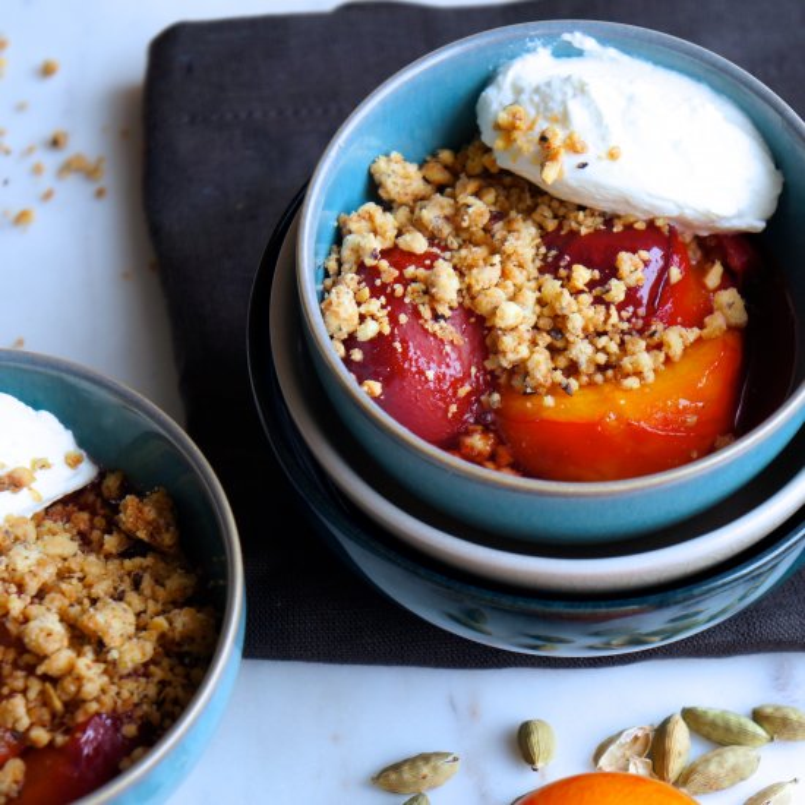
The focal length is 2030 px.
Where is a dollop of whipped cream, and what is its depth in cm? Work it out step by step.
Position in the image: (630, 138)
Opposite edges: (483, 91), (779, 191)
Apparent span = sqrt((779 - 483)^2 + (191 - 91)^2) = 312 px
True span ≈ 6.2 cm
Depth = focal length * true span / apparent span = 2030 * 6.2 / 312 = 40.3 cm
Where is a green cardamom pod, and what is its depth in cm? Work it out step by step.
Position in the image: (725, 726)
Opposite edges: (682, 714), (770, 739)
Apparent span = sqrt((770 - 682)^2 + (739 - 714)^2) = 91 px
True span ≈ 2.0 cm
Depth = focal length * true span / apparent span = 2030 * 2.0 / 91 = 44.6 cm
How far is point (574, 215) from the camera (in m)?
0.412
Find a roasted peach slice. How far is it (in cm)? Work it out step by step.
Position in the image: (628, 419)
Opposite edges: (514, 451), (739, 387)
Apparent span = sqrt((739 - 514)^2 + (451 - 387)^2) = 234 px
True span ≈ 4.6 cm
Depth = focal length * true span / apparent span = 2030 * 4.6 / 234 = 39.9 cm
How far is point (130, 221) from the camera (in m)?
0.513
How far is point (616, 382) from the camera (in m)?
0.396
